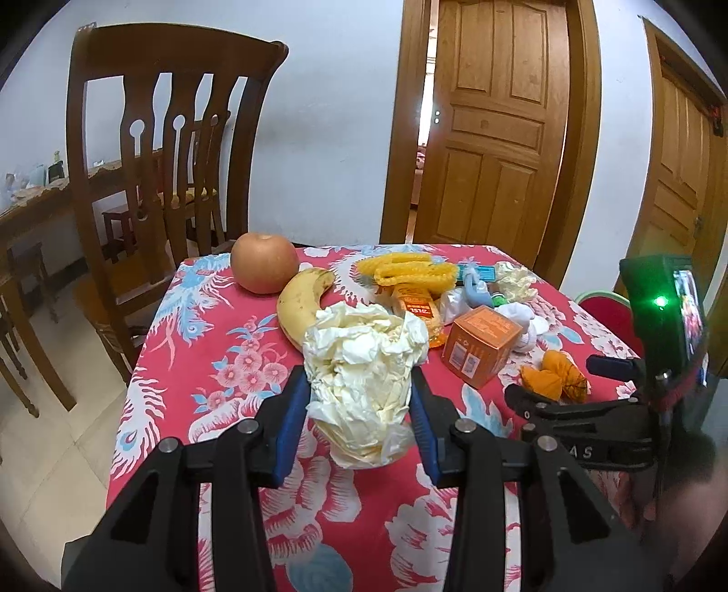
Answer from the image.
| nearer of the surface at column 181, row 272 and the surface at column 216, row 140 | The surface at column 181, row 272 |
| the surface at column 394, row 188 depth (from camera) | 125.6 centimetres |
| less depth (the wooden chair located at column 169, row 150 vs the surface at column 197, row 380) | The surface at column 197, row 380 |
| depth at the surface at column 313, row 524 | 11.3 centimetres |
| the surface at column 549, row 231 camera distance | 122.7 centimetres |
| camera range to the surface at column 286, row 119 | 121.6 centimetres |
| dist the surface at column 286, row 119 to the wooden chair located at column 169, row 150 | 116.5 centimetres |
